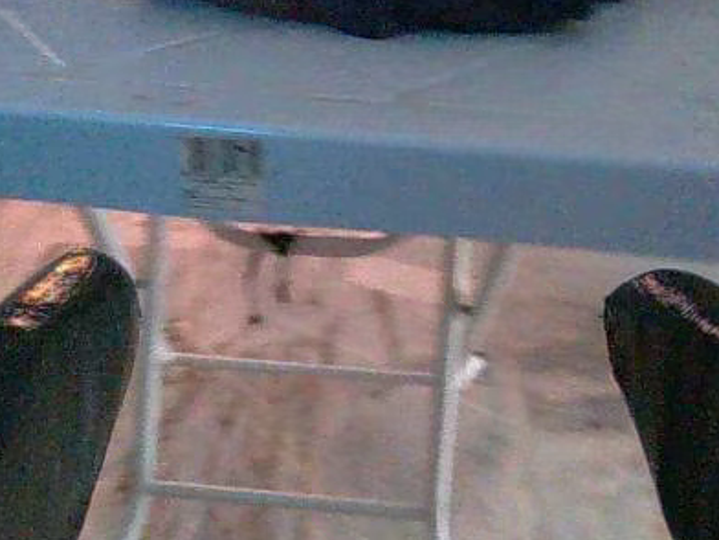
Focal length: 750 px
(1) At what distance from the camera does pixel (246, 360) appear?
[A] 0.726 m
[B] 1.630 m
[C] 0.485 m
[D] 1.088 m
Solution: D
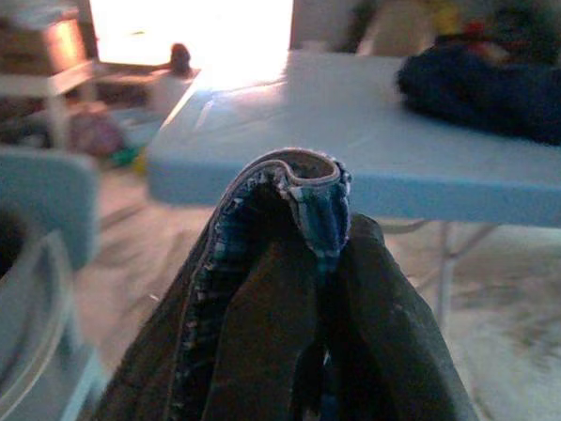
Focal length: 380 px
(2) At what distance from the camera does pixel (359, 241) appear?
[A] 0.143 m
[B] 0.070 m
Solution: B
